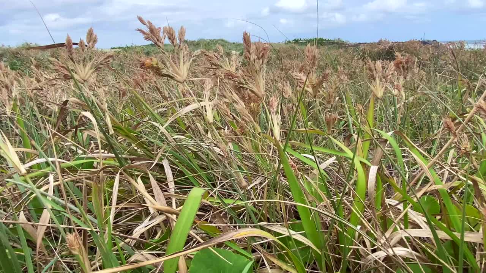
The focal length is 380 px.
What would you say the width of the green leaf at pixel (300, 200) is (mm)? Return JSON.

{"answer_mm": 17}

